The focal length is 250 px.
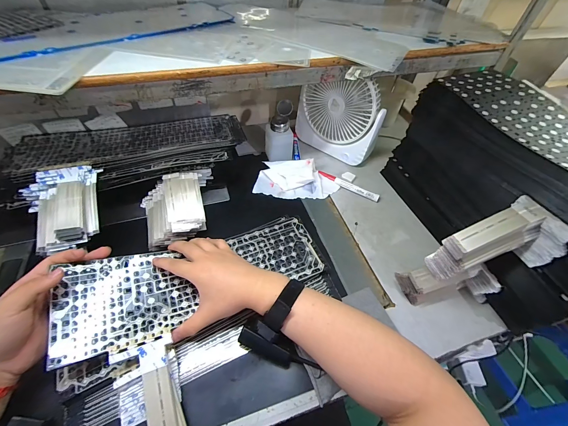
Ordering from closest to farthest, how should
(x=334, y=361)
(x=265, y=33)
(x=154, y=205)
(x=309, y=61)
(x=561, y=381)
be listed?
(x=334, y=361) → (x=309, y=61) → (x=265, y=33) → (x=154, y=205) → (x=561, y=381)

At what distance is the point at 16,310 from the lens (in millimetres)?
269

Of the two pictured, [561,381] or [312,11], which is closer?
[312,11]

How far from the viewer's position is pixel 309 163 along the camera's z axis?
1.794ft

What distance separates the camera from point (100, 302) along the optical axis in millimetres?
330

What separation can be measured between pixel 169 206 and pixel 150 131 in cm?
18.3

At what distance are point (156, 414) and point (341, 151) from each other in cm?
56.2

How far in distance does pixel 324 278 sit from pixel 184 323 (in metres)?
0.216

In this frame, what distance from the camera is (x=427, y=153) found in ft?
1.585

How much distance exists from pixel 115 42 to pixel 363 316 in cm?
51.4

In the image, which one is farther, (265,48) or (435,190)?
(435,190)

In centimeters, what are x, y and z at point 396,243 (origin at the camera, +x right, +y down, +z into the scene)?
(20.9, 5.6, 47.5)

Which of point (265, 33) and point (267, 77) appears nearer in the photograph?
point (267, 77)

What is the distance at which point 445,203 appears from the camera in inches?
18.24

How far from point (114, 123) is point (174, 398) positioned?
1.638 feet

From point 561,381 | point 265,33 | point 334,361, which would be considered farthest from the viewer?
point 561,381

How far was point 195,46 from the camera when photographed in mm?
371

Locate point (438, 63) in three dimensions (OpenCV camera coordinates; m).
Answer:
(0.264, -0.254, 0.435)

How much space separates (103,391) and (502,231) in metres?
0.525

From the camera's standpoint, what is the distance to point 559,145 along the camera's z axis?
0.340 metres

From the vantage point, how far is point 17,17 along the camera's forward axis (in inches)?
15.86

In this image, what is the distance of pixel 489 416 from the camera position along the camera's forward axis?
1.071m

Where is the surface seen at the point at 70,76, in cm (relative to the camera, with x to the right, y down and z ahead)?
(-25.1, -16.0, 30.0)
